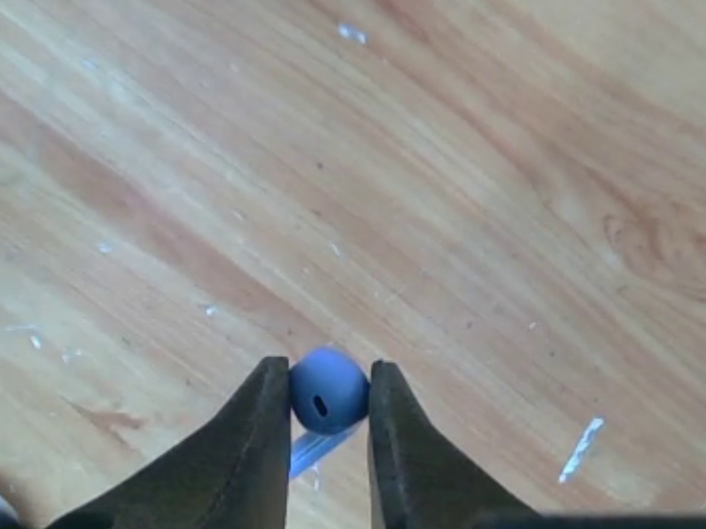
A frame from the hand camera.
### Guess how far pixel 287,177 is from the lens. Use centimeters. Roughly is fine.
Roughly 25 cm

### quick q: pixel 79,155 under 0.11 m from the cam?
No

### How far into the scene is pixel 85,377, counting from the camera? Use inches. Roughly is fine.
Roughly 10 in

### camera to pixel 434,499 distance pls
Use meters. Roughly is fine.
Roughly 0.08 m

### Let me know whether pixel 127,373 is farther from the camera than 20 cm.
Yes

